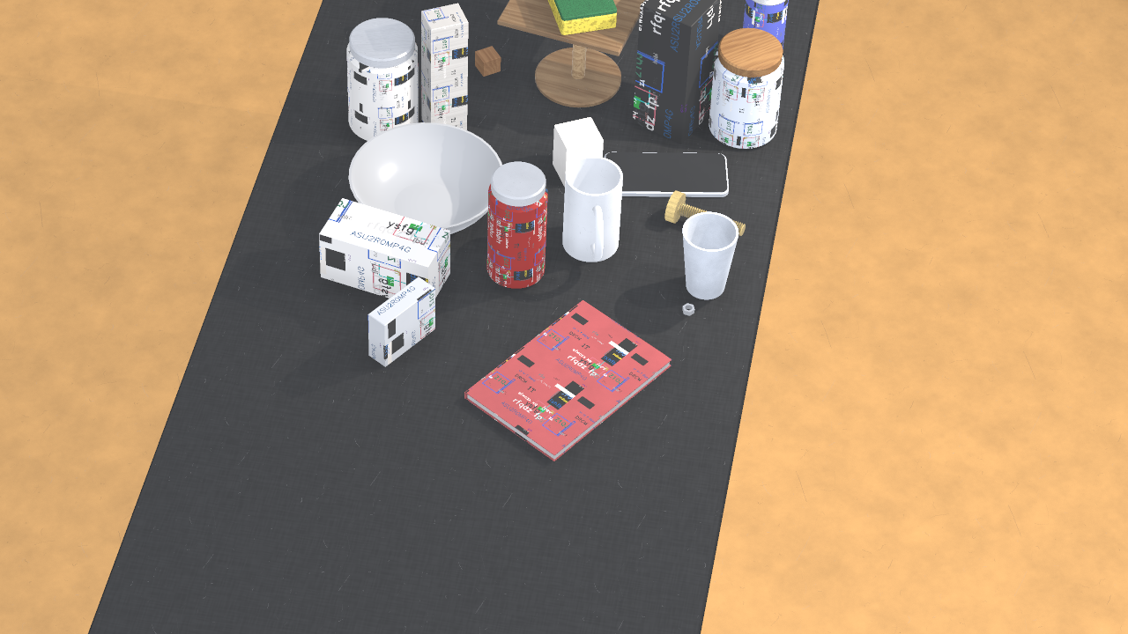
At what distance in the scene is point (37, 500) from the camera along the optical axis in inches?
165.02

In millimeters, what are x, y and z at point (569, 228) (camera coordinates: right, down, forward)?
(7, -105, 3468)

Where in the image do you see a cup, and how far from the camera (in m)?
(708, 253), 3.384 m

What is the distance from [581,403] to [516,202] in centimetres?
24.4

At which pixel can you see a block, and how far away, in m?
(575, 143), 3.537 m

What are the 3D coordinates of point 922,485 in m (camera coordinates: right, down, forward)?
(0.523, 0.246, 4.265)

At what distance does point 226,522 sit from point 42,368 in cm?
125.0

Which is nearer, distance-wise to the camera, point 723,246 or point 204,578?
point 204,578

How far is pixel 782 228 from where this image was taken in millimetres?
4625

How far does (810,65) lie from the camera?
4.896 meters

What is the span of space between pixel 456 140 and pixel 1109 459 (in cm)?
126.9

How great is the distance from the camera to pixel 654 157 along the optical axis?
3609mm

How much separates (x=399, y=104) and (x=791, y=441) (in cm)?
101.8

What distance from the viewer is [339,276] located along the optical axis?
3.445 meters

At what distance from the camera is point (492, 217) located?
11.108 ft

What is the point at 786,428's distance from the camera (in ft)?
14.219

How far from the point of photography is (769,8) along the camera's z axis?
363.1cm

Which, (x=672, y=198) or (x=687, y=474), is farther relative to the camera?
(x=672, y=198)

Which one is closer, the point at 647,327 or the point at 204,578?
the point at 204,578
